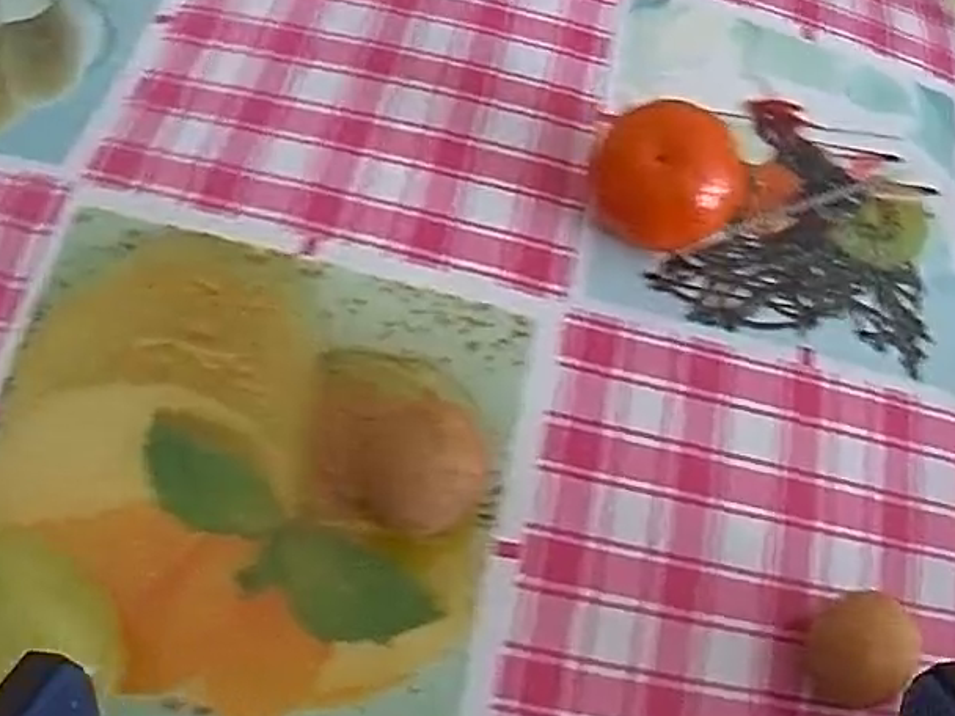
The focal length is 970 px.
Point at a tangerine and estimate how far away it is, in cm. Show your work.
Location: (669, 170)
Endpoints: (595, 208), (734, 144)
Span in the image = √((734 - 595)² + (208 - 144)²) = 153 px
Actual span ≈ 3.7 cm
Distance = focal length · actual span / span in the image = 970 · 3.7 / 153 = 23.5 cm
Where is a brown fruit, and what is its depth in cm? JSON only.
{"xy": [861, 644], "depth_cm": 18.1}
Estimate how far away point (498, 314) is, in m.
0.225
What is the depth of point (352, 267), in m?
0.224
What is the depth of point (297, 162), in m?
0.235
